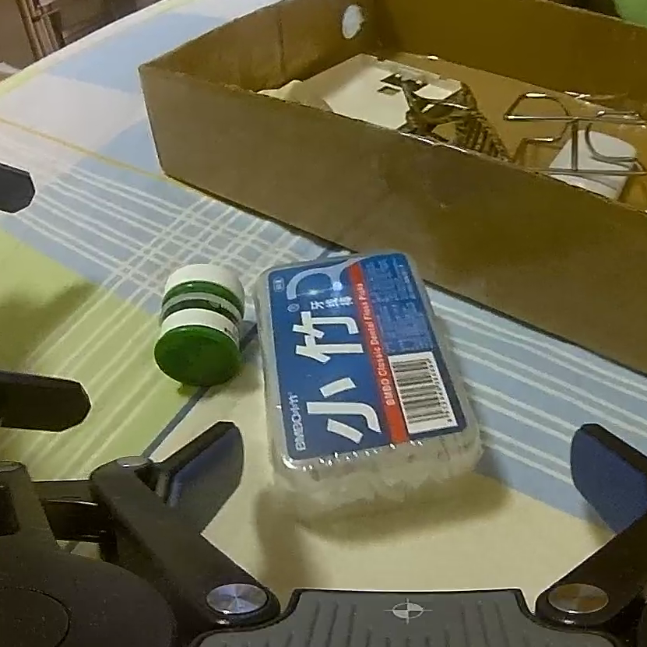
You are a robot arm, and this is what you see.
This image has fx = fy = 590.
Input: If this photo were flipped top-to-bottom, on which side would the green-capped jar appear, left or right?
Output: Left.
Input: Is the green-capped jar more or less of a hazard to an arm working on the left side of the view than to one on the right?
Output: More.
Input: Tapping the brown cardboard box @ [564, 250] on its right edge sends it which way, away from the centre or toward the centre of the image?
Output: Toward the centre.
